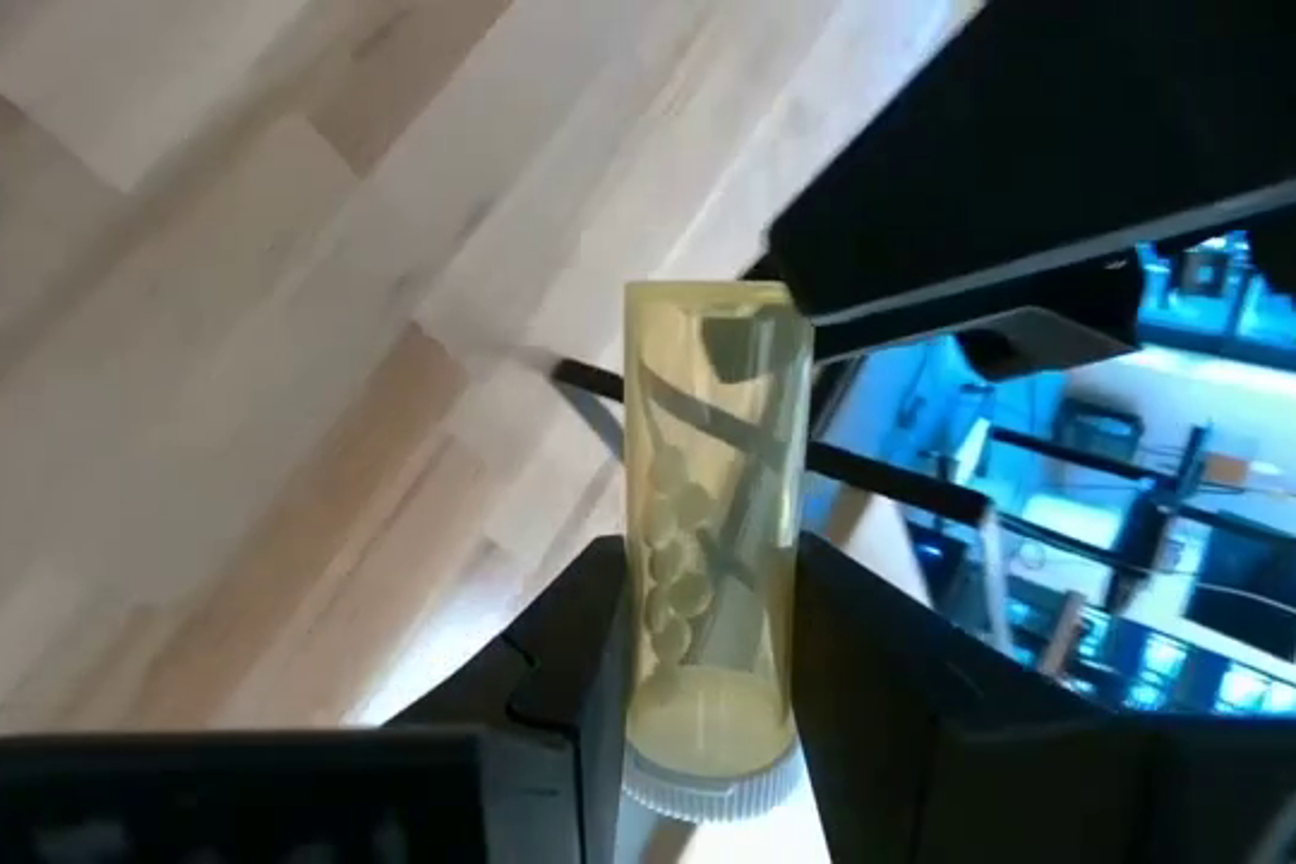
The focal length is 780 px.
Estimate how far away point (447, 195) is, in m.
0.266
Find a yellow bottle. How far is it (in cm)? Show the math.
Location: (709, 514)
Edge pixels: (717, 282), (717, 819)
Size in the image = 819 - 282 = 537 px
Physical size ~ 7.0 cm
Distance = focal length * physical size / size in the image = 780 * 7.0 / 537 = 10.2 cm
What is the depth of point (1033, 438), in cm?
379.4
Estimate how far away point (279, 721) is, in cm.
27.9
